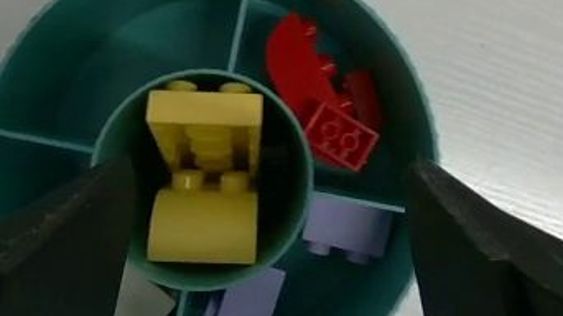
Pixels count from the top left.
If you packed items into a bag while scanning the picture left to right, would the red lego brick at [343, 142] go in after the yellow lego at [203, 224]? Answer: yes
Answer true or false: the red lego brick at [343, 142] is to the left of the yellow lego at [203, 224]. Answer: false
